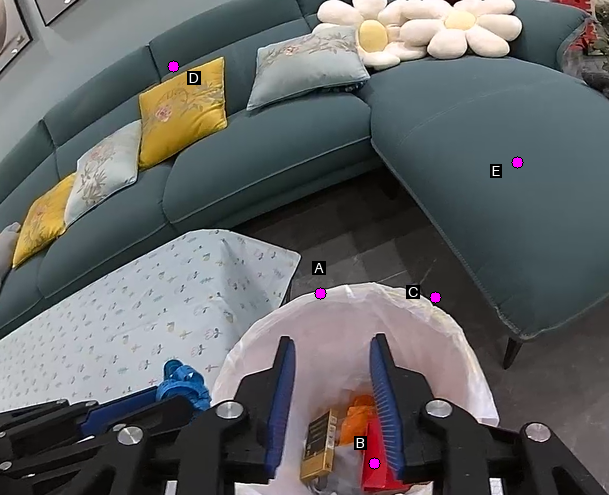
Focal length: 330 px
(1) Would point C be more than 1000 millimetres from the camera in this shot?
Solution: No.
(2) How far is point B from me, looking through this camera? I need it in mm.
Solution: 301 millimetres.
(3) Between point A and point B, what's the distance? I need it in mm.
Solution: 200 millimetres.
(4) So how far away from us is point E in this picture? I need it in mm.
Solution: 484 millimetres.
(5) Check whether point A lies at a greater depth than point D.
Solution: No.
